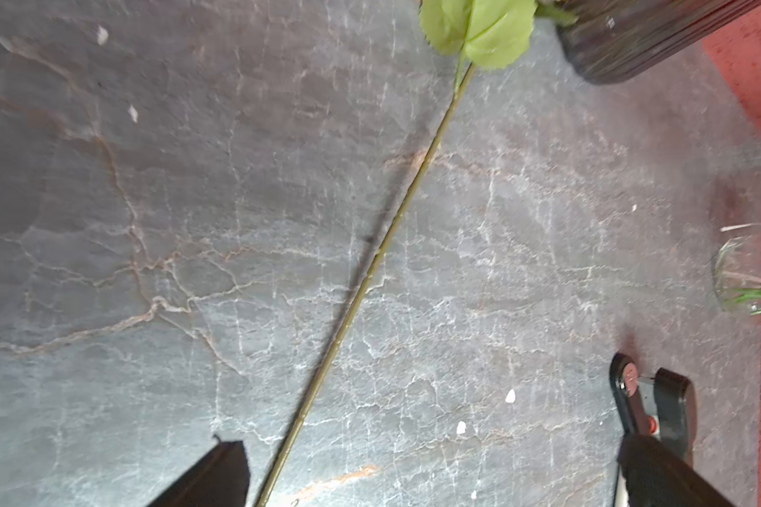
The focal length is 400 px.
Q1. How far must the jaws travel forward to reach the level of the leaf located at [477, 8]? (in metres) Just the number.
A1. 0.215

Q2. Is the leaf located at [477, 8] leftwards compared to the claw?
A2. no

